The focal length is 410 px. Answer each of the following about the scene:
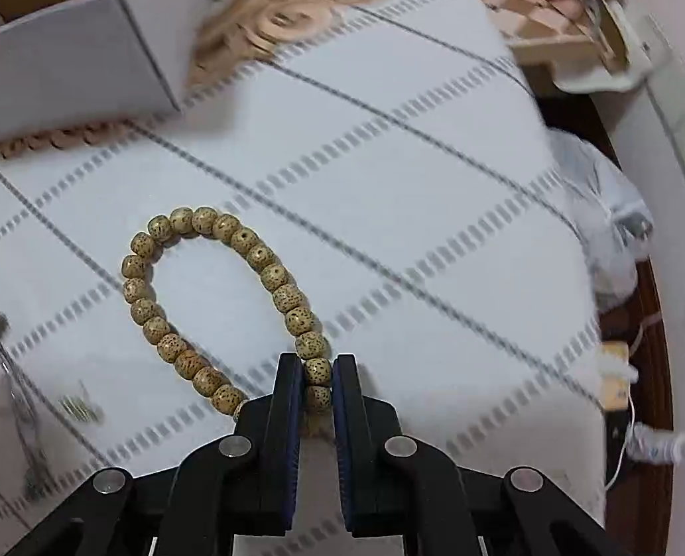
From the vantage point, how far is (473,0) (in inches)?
6.98

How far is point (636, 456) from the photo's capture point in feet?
1.538

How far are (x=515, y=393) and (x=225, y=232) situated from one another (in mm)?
115

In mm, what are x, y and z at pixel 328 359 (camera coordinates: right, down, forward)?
(-4, 26, 130)

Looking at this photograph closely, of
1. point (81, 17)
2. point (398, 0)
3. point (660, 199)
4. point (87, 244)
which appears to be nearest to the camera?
point (81, 17)

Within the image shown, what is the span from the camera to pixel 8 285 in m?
0.132

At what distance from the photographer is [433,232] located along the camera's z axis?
14.2 centimetres

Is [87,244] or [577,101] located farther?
[577,101]

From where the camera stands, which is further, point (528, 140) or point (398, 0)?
point (398, 0)

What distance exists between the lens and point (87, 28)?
3.84 inches

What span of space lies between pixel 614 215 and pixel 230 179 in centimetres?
48.8

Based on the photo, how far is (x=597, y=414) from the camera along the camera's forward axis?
12.6 cm

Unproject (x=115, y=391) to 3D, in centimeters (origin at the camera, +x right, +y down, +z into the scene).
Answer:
(-8.0, 4.1, 12.5)

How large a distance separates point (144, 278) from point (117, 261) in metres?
0.015

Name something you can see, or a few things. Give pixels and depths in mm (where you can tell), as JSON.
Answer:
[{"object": "tan bead bracelet", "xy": [213, 303]}, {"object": "white checked tablecloth", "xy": [419, 210], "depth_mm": 144}]

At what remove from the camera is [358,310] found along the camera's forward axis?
13.5 cm

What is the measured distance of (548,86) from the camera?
506 mm

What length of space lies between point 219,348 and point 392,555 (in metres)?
0.092
